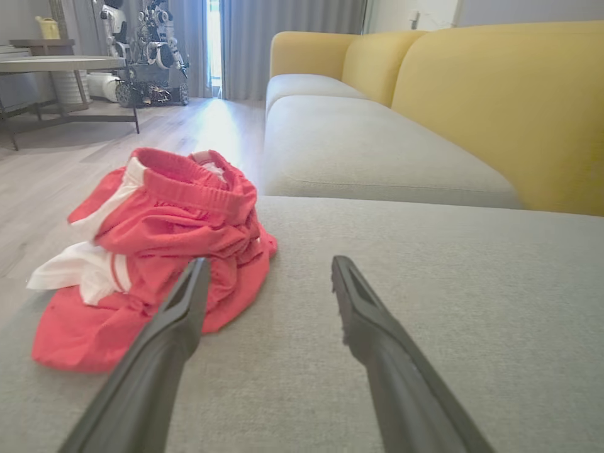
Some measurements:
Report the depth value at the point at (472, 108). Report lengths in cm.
98.1 centimeters
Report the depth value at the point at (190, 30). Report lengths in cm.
318.9 centimeters
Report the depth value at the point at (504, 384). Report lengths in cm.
22.3 centimeters
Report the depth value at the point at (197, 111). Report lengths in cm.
282.5 centimeters
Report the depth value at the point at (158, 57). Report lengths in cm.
286.7 centimeters
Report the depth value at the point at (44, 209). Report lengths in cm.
107.0 centimeters
